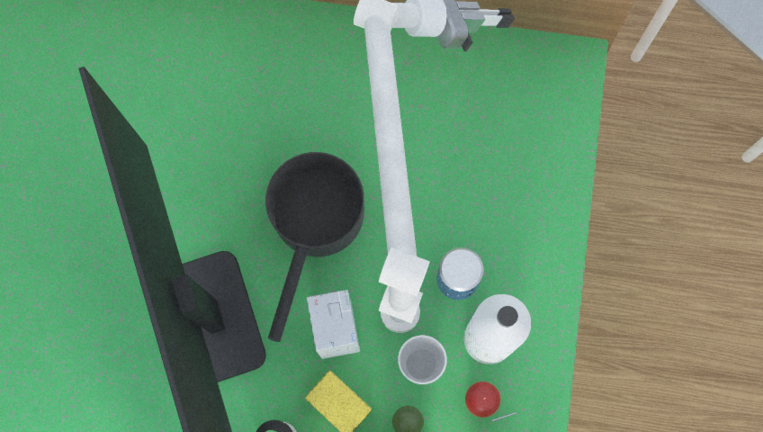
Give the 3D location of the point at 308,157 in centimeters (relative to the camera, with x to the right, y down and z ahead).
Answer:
(-12.8, -10.3, 182.4)

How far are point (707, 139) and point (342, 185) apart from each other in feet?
3.892

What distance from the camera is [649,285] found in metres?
2.570

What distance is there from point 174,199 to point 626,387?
1233mm

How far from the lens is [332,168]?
1.882 meters

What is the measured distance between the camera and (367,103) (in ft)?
6.328

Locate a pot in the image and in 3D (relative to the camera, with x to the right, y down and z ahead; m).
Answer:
(312, 215), at (-0.124, -0.001, 1.878)

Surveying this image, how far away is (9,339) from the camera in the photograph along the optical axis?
1839 millimetres

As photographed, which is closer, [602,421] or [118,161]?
[118,161]

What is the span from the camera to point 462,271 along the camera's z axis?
5.726ft

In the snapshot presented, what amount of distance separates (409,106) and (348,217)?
0.238m

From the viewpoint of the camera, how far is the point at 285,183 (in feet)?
6.196

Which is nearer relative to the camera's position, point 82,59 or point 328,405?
point 328,405

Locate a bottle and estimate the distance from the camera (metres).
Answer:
(497,328), 1.555 metres

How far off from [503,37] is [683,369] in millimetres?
1035

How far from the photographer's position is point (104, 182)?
1.901 meters

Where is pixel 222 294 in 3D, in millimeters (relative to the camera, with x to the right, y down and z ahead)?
(-280, 139, 1842)

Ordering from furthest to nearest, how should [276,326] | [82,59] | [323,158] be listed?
[82,59] → [323,158] → [276,326]

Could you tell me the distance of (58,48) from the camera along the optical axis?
196.0 cm
